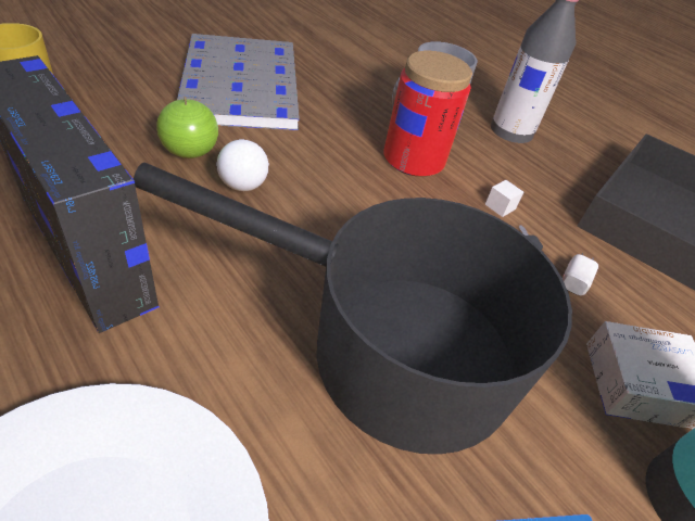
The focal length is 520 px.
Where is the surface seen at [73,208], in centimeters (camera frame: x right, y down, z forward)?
(-19.7, -3.7, 37.2)

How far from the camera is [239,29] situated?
948mm

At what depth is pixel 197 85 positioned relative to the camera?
0.76m

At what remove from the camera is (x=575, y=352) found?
0.53 m

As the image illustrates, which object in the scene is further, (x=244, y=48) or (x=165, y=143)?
(x=244, y=48)

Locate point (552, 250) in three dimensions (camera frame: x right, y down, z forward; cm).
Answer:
(25.2, -1.3, 63.8)

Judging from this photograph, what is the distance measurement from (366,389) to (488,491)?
13.5 centimetres

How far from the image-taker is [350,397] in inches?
16.63

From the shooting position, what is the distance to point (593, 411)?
48.4cm

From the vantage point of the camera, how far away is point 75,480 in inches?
14.89

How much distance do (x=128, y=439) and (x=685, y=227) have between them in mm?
723

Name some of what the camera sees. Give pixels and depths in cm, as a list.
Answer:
- book (242, 80): 78.5 cm
- charger (580, 275): 57.4 cm
- box (645, 373): 47.2 cm
- jar (427, 112): 63.1 cm

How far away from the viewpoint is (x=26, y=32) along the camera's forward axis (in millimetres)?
674

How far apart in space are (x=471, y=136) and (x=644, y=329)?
0.40 meters

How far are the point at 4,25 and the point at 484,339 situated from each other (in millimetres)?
707

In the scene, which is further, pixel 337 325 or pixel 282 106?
pixel 282 106

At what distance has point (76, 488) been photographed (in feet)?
1.23
